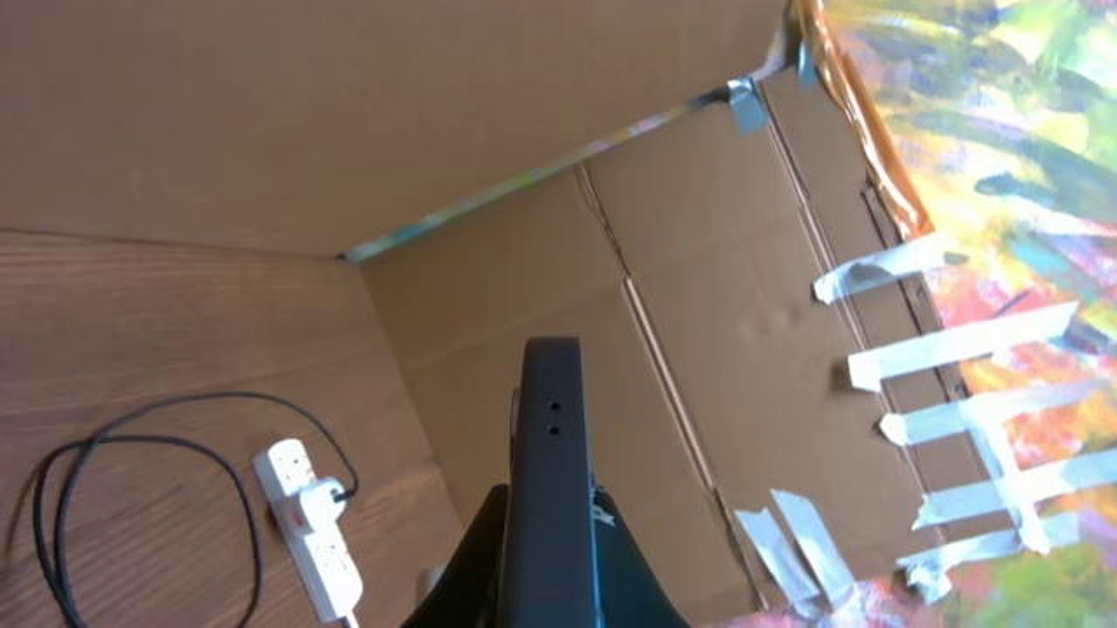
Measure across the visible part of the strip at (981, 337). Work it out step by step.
Physical size ~ 34.5 cm
Edge pixels: (850, 377), (1076, 310)
Size in pixels = sqrt((1076 - 850)**2 + (377 - 310)**2) = 236 px
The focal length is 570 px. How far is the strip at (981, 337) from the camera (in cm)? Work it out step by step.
Depth = focal length * physical size / size in pixels = 570 * 34.5 / 236 = 83.3 cm
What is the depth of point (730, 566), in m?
0.944
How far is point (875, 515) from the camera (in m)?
0.912
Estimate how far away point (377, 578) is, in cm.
74.6
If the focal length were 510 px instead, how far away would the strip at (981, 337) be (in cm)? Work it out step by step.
Depth = focal length * physical size / size in pixels = 510 * 34.5 / 236 = 74.6 cm
